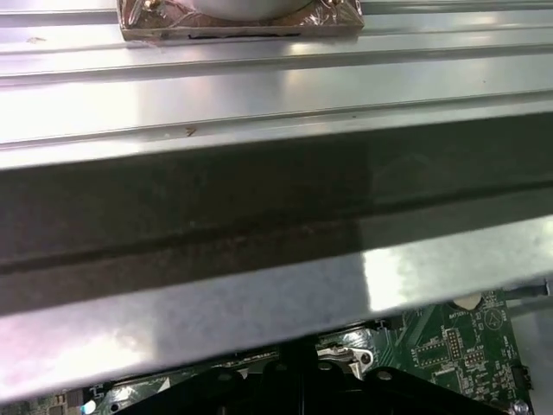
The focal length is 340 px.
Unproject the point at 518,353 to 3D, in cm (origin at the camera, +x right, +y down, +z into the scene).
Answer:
(14.6, 8.5, 20.4)

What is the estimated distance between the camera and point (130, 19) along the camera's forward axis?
0.681 feet

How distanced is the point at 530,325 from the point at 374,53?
21.6cm

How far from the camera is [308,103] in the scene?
0.232 meters

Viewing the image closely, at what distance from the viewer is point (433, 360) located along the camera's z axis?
7.61 inches

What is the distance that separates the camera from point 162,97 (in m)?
0.214

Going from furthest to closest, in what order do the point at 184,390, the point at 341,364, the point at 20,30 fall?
the point at 20,30, the point at 341,364, the point at 184,390

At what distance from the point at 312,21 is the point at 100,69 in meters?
0.142

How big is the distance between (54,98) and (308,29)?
16.7cm

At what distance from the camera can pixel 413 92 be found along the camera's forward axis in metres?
0.247

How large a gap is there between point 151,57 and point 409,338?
23.1 cm

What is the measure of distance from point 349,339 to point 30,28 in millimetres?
261

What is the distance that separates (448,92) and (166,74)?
0.659ft

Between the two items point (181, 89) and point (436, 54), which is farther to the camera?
point (436, 54)

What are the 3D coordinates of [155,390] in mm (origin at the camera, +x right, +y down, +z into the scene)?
(-59, 87, 165)

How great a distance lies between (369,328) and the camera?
188 mm

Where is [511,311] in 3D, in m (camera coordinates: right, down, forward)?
(0.157, 0.067, 0.225)

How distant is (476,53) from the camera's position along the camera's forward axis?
26.3cm

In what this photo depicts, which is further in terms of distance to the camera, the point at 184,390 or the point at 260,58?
the point at 260,58

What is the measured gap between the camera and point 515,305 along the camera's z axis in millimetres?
227

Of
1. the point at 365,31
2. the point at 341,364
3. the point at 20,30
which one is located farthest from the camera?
the point at 365,31

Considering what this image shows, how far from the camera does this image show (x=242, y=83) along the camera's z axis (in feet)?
0.741

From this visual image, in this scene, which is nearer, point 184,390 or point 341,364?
point 184,390
